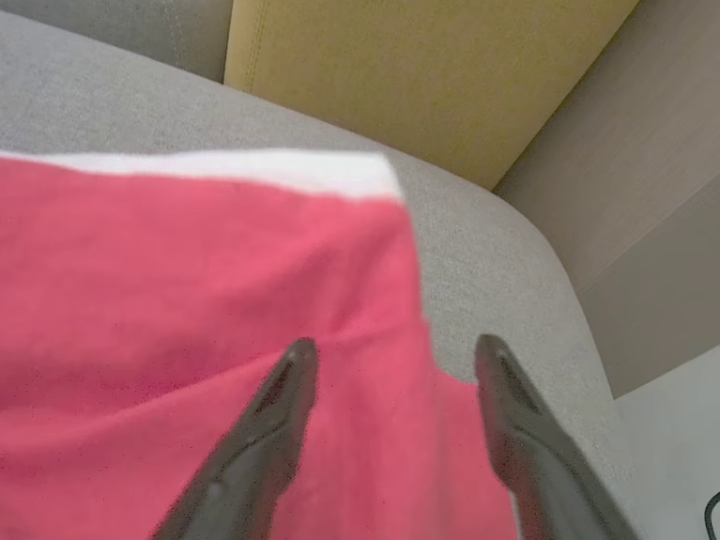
**Question:** What distance separates point <320, 73> from the camera?
**Answer:** Point <320, 73> sits about 41.5 cm away.

**Question:** Can you tell how far point <707, 225> is from the camera?
**Answer:** Maybe 33.6 cm.

**Question:** Give the depth of point <470, 104> relative to the camera.
**Answer:** That's 43.4 cm.

